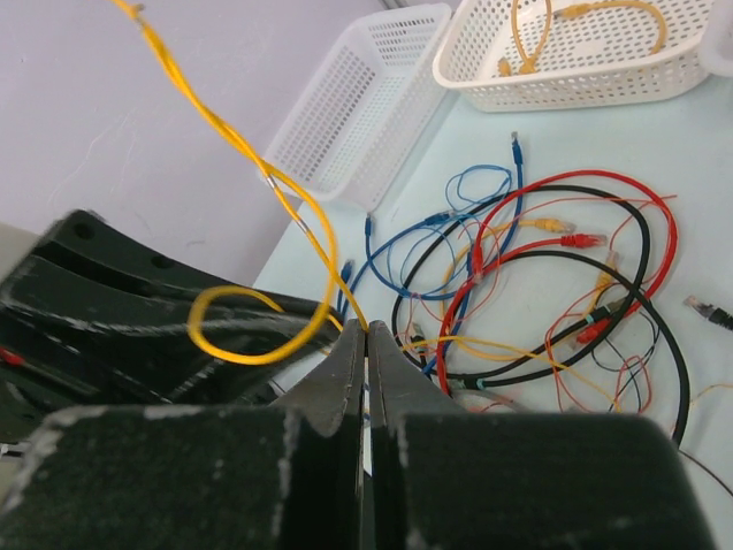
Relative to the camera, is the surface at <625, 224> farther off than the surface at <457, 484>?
Yes.
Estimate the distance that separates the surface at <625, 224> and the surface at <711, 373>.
16.4cm.
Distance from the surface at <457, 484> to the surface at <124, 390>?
19.3cm.
